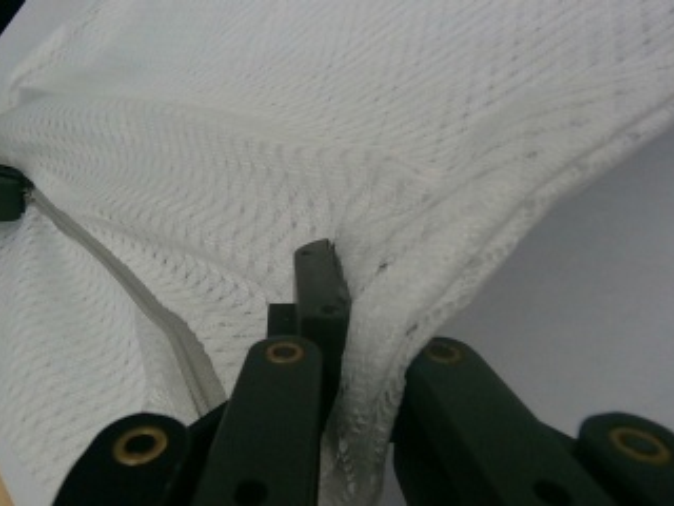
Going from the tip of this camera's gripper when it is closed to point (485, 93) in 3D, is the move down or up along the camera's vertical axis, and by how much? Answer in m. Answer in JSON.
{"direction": "up", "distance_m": 0.055}

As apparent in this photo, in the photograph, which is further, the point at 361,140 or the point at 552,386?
the point at 361,140

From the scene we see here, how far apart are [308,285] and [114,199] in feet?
0.483

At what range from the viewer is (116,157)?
8.17 inches

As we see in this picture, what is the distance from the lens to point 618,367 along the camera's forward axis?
0.381 ft

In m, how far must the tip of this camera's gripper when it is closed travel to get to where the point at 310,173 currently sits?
0.062

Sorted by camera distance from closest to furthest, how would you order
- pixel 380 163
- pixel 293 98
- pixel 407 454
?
1. pixel 407 454
2. pixel 380 163
3. pixel 293 98

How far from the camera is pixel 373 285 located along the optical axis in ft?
0.296

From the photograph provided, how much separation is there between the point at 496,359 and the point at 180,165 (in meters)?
0.142

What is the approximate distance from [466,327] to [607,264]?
39 mm

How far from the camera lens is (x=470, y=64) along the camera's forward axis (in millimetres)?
156

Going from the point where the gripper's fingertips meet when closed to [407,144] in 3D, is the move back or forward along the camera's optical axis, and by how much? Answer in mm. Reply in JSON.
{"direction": "forward", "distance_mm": 42}

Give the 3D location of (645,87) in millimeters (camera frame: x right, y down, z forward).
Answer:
(63, -34, 99)

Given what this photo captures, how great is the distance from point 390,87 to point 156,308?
12.0 centimetres

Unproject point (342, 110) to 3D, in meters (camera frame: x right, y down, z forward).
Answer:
(0.002, -0.054, 0.176)

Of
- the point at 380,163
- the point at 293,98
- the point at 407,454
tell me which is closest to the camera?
the point at 407,454

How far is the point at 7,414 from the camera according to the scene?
7.05 inches

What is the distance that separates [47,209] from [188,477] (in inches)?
8.58

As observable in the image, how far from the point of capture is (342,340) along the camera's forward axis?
0.083 meters

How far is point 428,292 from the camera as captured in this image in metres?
0.084

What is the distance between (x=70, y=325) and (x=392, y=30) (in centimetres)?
18.1

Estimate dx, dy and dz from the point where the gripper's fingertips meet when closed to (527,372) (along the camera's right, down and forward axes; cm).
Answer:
(5.0, 2.4, 1.0)

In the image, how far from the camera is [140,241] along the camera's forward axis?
0.608ft

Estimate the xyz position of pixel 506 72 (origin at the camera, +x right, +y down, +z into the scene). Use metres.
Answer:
(0.051, -0.055, 0.143)

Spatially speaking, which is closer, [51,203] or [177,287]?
[177,287]

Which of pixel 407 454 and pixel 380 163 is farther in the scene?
pixel 380 163

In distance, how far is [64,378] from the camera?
0.175 metres
